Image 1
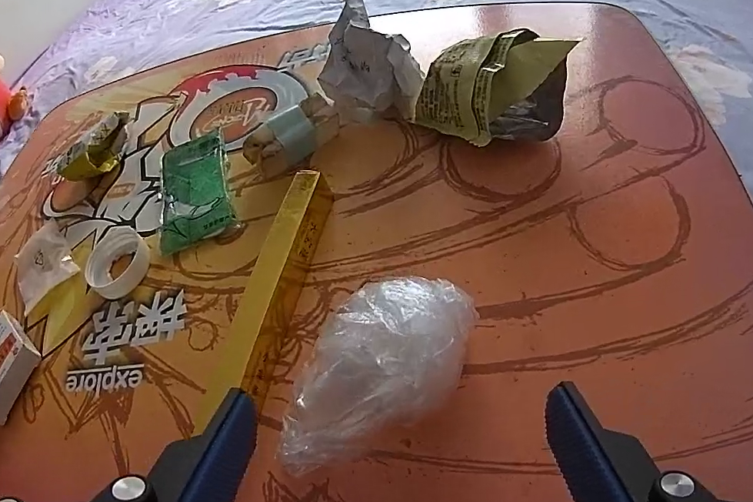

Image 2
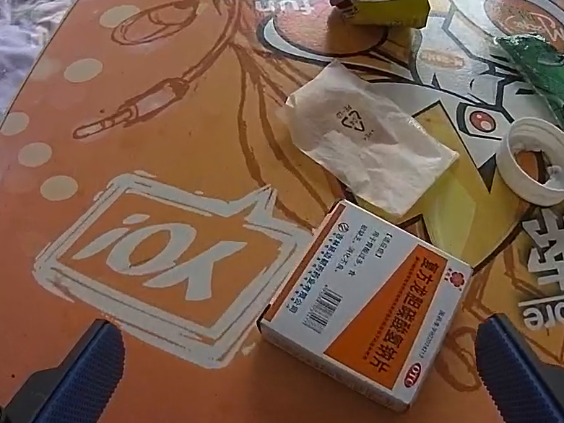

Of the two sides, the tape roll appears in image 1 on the left.
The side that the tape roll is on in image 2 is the right.
